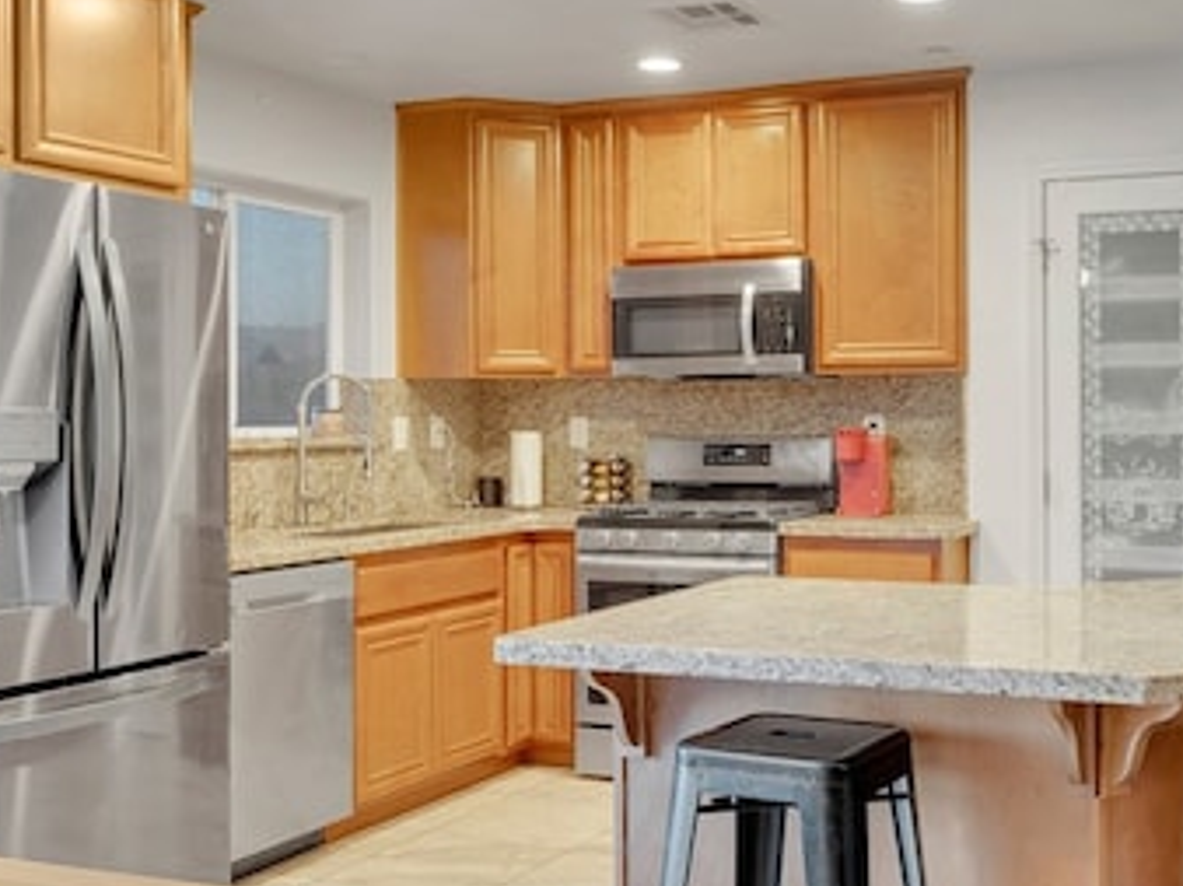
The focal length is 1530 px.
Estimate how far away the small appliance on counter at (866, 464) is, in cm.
528.1
